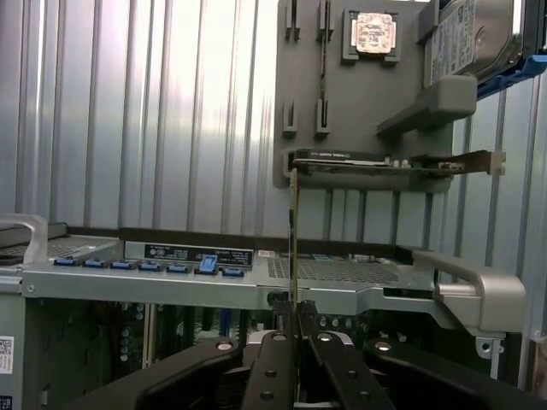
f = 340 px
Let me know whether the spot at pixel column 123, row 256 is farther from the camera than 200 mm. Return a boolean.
true
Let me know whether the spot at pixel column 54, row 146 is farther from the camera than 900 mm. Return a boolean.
false
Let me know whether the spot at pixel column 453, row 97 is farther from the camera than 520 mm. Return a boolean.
false
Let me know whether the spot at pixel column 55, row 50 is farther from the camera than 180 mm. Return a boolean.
true
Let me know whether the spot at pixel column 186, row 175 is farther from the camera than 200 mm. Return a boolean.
true
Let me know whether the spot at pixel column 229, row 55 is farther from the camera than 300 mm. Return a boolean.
true
